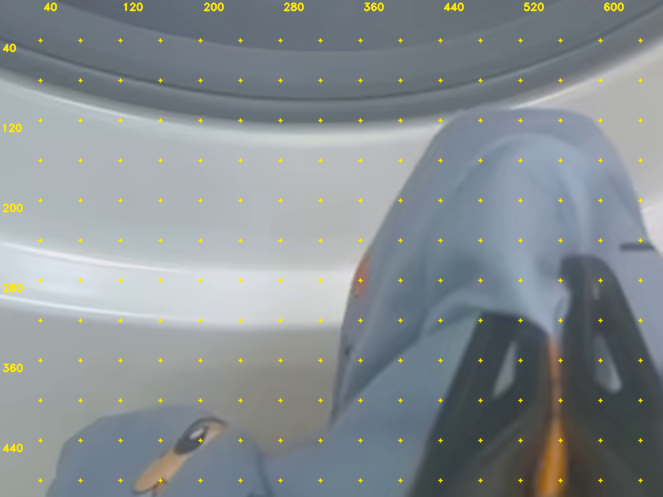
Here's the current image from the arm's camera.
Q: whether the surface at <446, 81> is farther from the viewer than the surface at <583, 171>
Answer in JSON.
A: {"answer": true}
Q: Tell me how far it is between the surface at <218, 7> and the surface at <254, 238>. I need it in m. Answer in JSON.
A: {"answer_m": 0.08}
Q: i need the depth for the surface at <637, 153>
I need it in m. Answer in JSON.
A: {"answer_m": 0.28}
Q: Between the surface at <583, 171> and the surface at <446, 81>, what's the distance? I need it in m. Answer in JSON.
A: {"answer_m": 0.16}
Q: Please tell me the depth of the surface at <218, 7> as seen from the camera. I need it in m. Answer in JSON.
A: {"answer_m": 0.26}
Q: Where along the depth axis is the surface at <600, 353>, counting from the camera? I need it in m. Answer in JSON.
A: {"answer_m": 0.09}
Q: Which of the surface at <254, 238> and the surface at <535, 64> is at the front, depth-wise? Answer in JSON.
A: {"answer": "surface at <535, 64>"}
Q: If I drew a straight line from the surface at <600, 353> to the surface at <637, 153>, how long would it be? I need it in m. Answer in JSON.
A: {"answer_m": 0.21}
